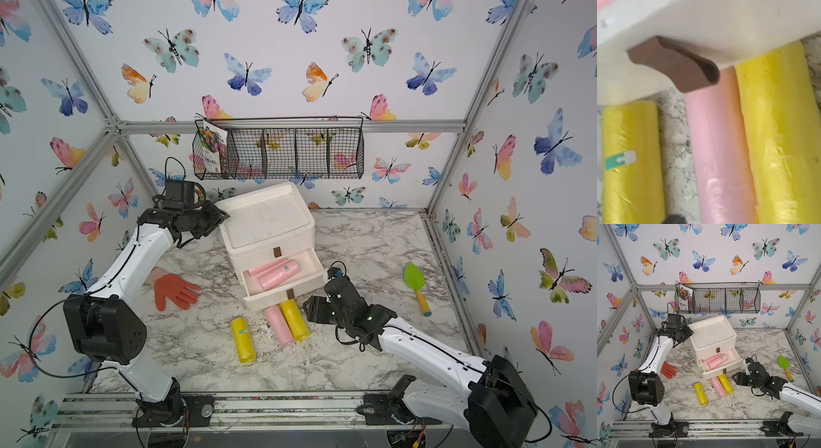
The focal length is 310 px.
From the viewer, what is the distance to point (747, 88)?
20.9 cm

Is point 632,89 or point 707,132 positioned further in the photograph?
point 707,132

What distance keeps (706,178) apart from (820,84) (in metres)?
0.102

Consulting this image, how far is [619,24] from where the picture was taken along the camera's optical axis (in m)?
0.119

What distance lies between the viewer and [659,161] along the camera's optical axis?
0.323 m

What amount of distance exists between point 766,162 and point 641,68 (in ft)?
0.298

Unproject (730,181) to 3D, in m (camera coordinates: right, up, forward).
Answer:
(0.017, -0.043, 0.222)

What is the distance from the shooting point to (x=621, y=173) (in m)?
0.303

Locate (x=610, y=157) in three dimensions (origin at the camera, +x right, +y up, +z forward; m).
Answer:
(-0.083, -0.035, 0.308)

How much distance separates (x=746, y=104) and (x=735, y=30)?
0.275ft

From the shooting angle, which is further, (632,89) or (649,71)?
(632,89)

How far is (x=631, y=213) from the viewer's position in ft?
0.978

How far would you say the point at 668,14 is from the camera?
109 mm

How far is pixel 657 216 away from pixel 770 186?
146 mm

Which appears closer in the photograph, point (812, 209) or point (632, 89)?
point (812, 209)

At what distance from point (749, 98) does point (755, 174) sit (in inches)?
1.80

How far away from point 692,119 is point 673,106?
0.087 meters

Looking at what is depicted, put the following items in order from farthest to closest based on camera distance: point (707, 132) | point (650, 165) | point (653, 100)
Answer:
point (653, 100) → point (650, 165) → point (707, 132)

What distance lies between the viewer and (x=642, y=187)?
304mm

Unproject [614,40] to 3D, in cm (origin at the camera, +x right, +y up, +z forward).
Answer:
(-3.5, 2.6, 12.6)

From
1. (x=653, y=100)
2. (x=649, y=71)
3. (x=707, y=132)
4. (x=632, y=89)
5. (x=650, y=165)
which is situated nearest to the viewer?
(x=649, y=71)

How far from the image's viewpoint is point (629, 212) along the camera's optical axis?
29.8cm

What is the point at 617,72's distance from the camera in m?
0.168
